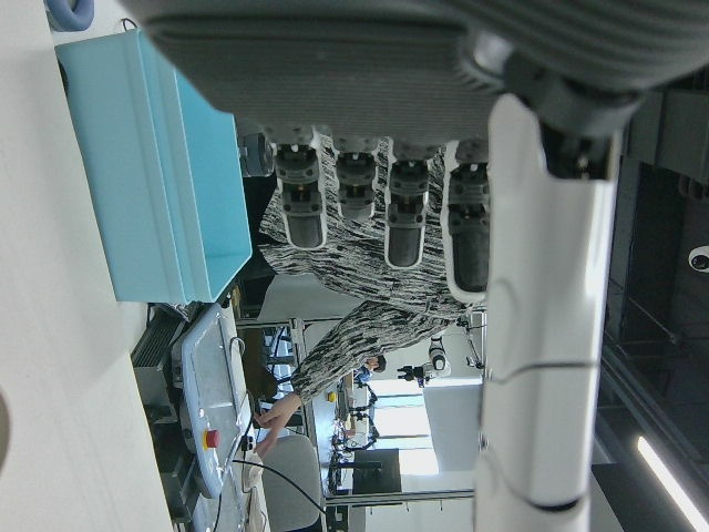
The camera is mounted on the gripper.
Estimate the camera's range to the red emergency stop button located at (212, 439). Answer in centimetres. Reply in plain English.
The red emergency stop button located at (212, 439) sits 85.8 cm from the camera.

